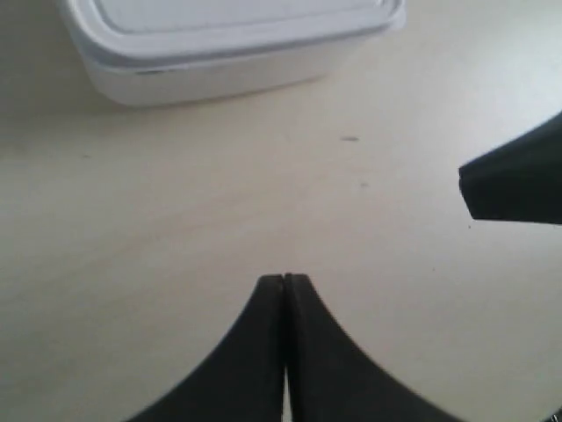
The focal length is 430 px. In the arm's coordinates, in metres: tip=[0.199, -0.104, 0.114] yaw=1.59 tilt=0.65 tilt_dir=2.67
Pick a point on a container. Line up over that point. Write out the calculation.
Container: pixel (236, 61)
Spot straight below the gripper: (203, 295)
Offset right in the image ≈ 0.004 m
Offset up in the image ≈ 0.116 m
Image right, in the arm's axes = (cos(yaw), sin(yaw)) = (cos(1.59), sin(1.59)) = (-0.019, 1.000)
Image up, in the arm's axes = (-sin(yaw), cos(yaw)) = (-1.000, -0.019)
Move = offset right × image right + offset up × image up = 0.004 × (-0.019, 1.000) + 0.116 × (-1.000, -0.019) = (-0.116, 0.002) m
Goal = tip + move = (0.199, -0.104) + (-0.116, 0.002) = (0.083, -0.102) m
Length of the move = √((-0.116)² + 0.002²) = 0.116 m
Lined up before moving (within 0.02 m)? 0.116 ≥ 0.02, so no
